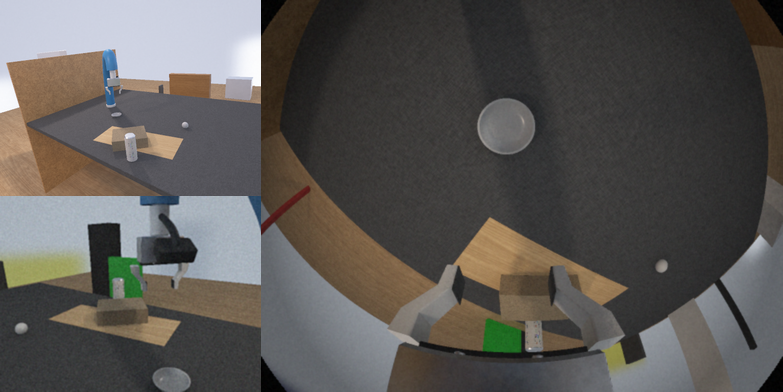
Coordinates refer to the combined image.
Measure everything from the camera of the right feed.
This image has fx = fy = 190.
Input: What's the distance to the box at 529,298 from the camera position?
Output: 393 mm
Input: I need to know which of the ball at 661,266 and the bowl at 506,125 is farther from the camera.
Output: the ball
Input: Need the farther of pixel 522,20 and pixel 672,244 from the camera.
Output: pixel 672,244
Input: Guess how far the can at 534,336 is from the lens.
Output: 460 mm
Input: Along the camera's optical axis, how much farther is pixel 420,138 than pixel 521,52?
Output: 60 mm
